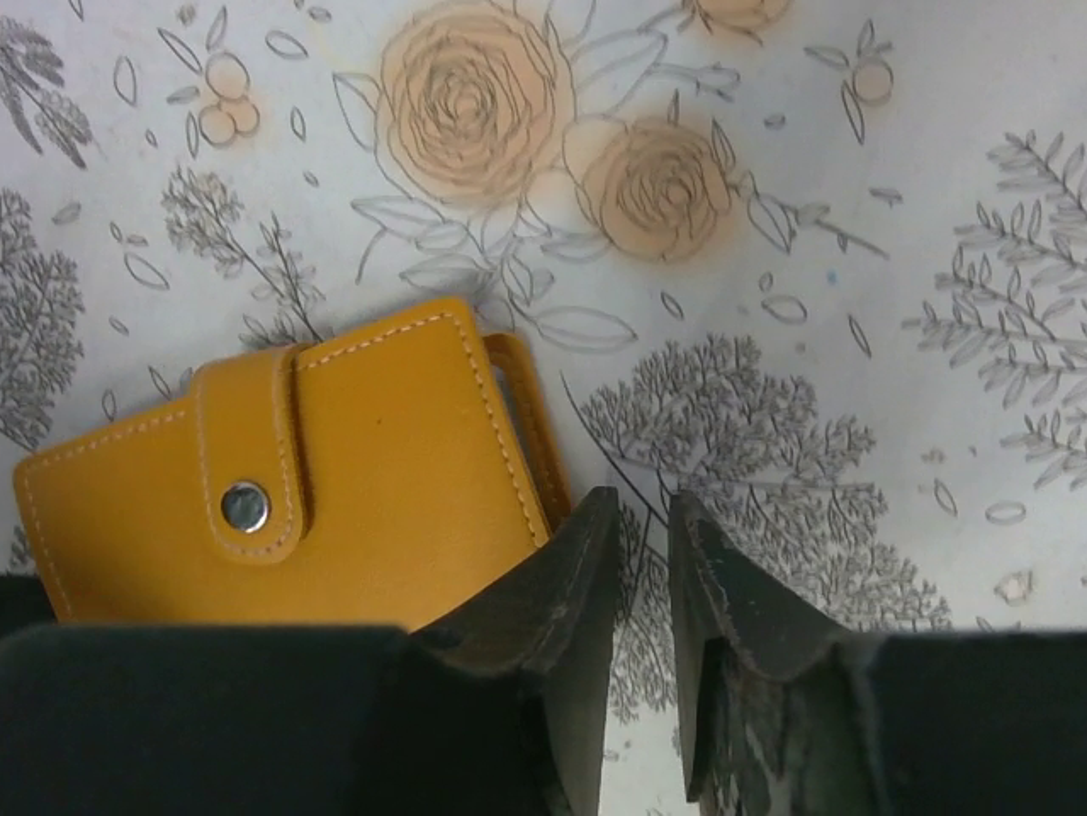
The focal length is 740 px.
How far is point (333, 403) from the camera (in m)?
0.139
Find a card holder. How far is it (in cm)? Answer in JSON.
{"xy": [325, 493], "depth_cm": 14.0}
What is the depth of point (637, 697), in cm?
16.1
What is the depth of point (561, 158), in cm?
14.3
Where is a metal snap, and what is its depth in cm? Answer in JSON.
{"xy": [245, 500], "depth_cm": 13.8}
